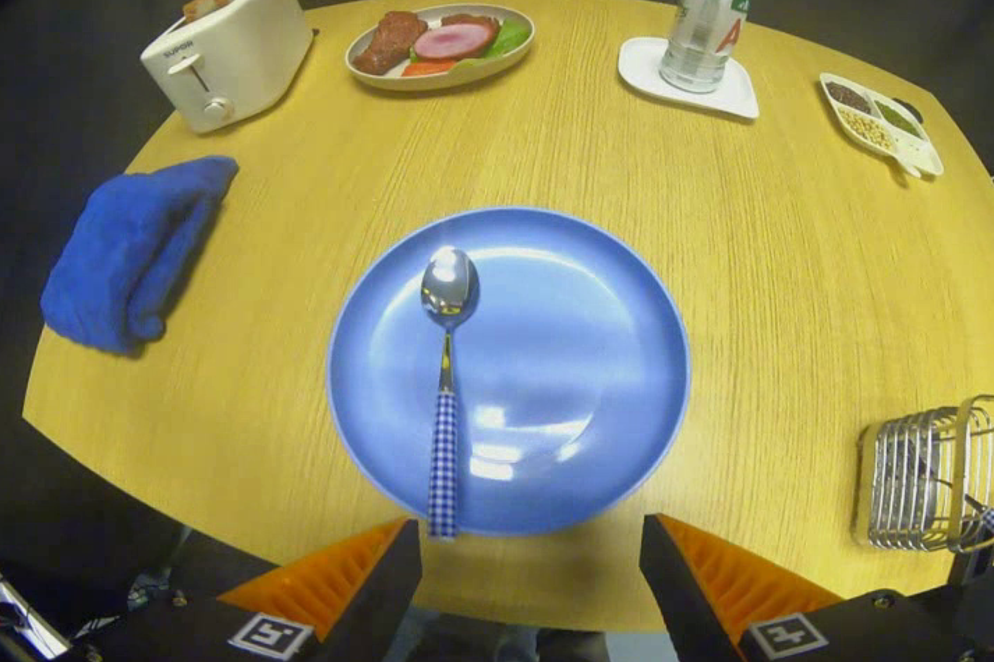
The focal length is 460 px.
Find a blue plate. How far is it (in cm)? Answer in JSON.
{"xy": [598, 375], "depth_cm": 26.0}
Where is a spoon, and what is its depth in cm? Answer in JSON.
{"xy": [446, 375], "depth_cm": 24.4}
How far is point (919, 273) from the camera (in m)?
0.29
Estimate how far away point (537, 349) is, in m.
0.27
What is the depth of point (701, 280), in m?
0.29
